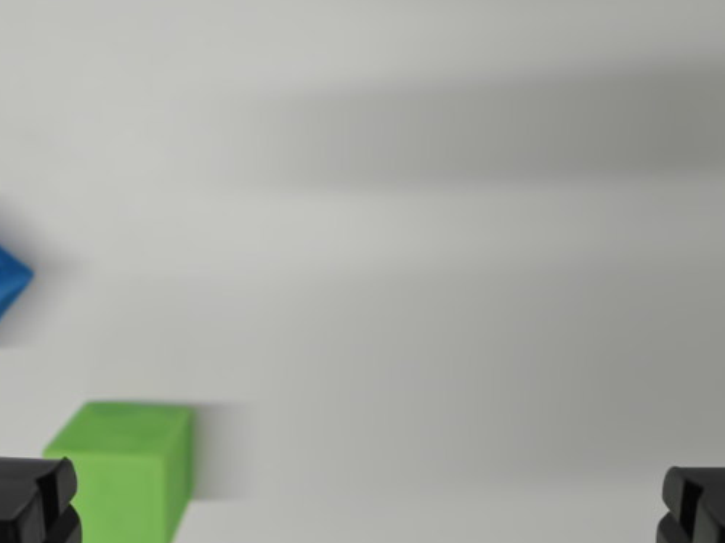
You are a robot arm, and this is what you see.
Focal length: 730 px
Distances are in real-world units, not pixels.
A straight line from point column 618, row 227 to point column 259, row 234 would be 0.172 m long.
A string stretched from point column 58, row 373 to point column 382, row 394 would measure 0.163 m.
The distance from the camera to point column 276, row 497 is 0.389 m.
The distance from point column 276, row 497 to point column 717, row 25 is 0.313 m.
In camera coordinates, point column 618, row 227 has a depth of 0.351 m.
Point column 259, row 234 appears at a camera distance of 0.356 m.
